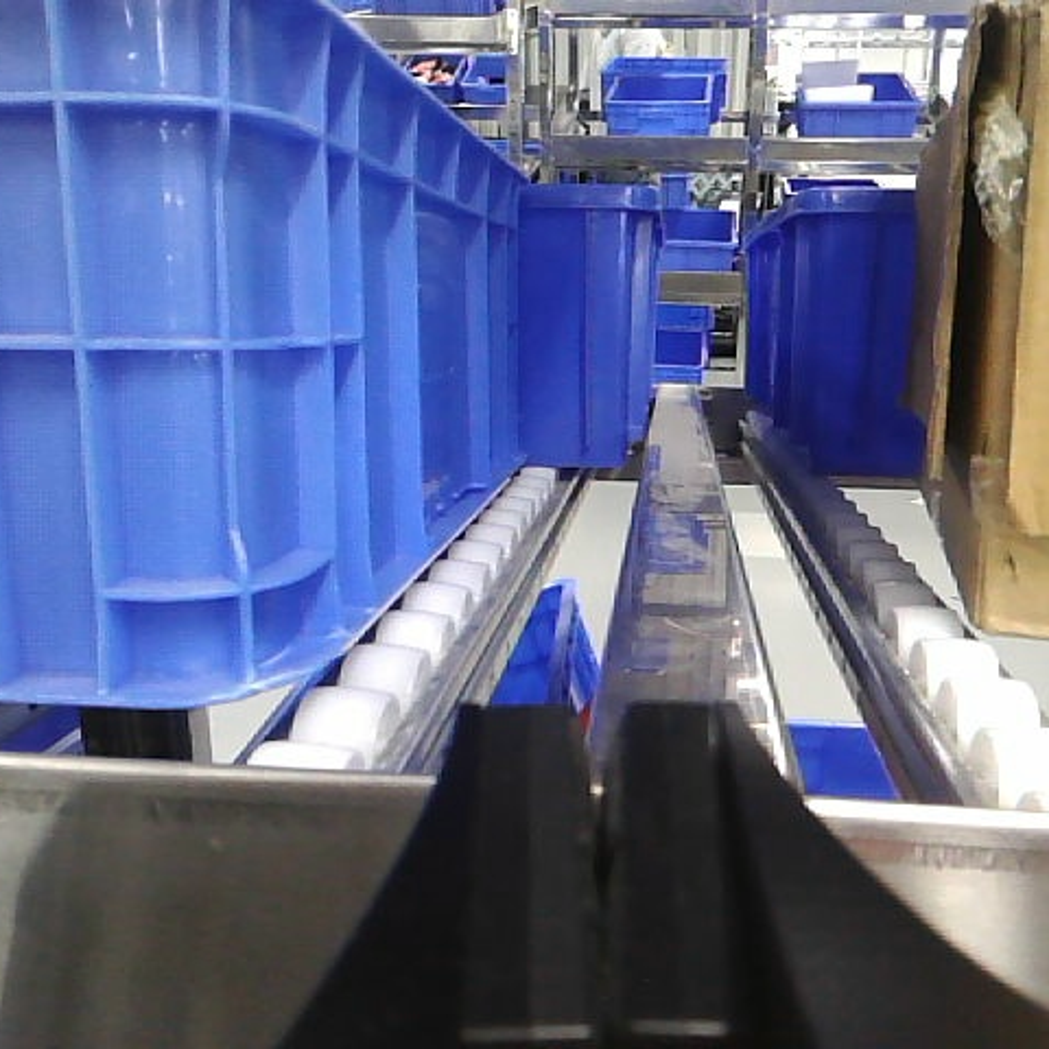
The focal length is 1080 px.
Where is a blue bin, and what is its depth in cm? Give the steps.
Position in the image: (588, 239)
Opposite edges: (585, 465), (590, 185)
Size in the image = sqrt((590 - 585)^2 + (465 - 185)^2) = 280 px
True size ≈ 16.8 cm
Distance = focal length * true size / size in the image = 1080 * 16.8 / 280 = 64.8 cm
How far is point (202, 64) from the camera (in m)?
0.229
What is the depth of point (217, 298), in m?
0.242
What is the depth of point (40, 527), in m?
0.247
